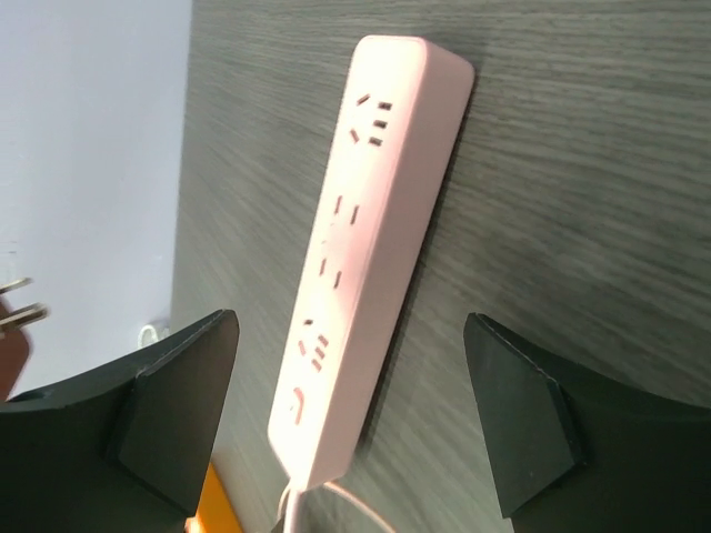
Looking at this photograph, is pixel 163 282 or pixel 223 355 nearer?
pixel 223 355

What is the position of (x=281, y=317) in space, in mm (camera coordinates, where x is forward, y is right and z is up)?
(299, -52, -35)

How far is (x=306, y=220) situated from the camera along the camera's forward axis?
0.26 metres

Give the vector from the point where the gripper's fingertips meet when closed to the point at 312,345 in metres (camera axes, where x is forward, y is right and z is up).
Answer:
(0.045, -0.017, -0.018)

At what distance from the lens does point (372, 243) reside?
0.16 metres

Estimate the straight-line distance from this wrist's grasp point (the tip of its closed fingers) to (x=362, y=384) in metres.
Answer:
0.06

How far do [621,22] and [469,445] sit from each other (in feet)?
0.48

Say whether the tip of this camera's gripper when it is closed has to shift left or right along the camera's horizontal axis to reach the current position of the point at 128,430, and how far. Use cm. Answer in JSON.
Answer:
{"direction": "left", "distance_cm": 3.9}

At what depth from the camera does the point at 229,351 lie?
0.14 metres

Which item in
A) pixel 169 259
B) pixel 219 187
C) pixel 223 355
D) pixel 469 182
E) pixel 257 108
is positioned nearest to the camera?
pixel 223 355

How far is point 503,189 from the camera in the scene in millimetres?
148

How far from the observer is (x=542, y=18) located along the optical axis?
133mm

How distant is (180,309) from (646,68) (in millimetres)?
522

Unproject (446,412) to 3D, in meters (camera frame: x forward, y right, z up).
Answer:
(0.175, 0.036, -0.059)

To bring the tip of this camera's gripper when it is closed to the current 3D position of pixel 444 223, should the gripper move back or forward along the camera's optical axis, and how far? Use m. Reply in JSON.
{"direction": "forward", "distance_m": 0.021}

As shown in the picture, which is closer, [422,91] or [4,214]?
[422,91]

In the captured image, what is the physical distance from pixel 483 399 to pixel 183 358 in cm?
8.3

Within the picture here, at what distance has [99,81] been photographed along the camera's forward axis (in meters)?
0.47

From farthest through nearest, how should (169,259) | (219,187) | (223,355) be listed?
(169,259), (219,187), (223,355)

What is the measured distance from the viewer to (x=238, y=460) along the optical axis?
38.7cm

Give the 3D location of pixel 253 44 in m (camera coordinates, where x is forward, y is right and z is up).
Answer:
(0.314, -0.075, 0.161)

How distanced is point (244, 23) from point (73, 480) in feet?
1.12

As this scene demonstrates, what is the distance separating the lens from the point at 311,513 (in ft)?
0.91

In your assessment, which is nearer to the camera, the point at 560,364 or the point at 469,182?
the point at 560,364

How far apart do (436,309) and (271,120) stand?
190mm

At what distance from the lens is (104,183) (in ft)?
1.68

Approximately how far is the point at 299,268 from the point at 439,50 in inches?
6.42
